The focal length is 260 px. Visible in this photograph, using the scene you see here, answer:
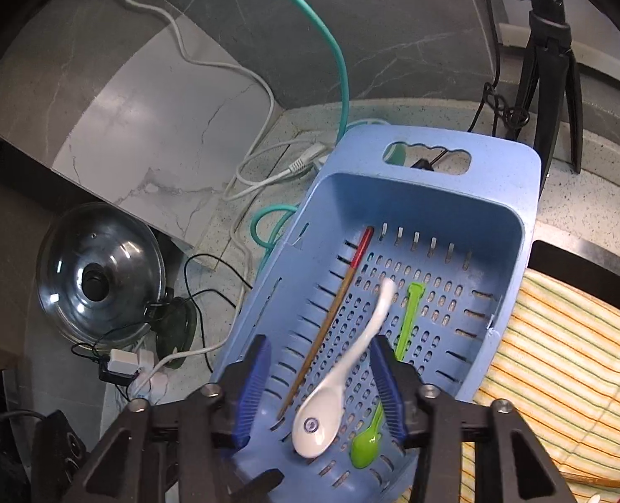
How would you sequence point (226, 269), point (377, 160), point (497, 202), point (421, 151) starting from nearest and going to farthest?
point (497, 202)
point (377, 160)
point (421, 151)
point (226, 269)

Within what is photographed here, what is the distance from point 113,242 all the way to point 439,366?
56.0cm

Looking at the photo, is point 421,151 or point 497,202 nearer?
point 497,202

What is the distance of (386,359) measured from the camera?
9.3 cm

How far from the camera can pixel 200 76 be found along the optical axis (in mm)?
302

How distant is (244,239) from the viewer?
0.397m

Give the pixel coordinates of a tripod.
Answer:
(547, 55)

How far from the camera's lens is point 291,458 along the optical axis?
7.32 inches

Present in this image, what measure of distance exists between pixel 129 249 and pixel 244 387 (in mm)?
491

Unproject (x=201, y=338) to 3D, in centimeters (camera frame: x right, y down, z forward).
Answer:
(-17.0, 13.1, 35.7)

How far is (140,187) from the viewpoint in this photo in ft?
0.981

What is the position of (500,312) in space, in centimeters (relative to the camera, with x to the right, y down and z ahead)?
(10.2, 3.1, 10.7)

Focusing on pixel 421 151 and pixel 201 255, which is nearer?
pixel 421 151

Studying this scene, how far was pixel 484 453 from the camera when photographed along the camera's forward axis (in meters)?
0.048

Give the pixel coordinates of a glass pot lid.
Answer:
(101, 272)

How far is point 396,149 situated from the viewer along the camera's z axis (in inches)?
7.70

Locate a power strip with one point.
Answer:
(135, 377)

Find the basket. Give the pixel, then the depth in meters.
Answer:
[477,202], 0.141 meters

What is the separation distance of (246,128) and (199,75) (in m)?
0.126

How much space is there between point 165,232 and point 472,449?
43.9 cm

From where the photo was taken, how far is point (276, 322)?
229 millimetres
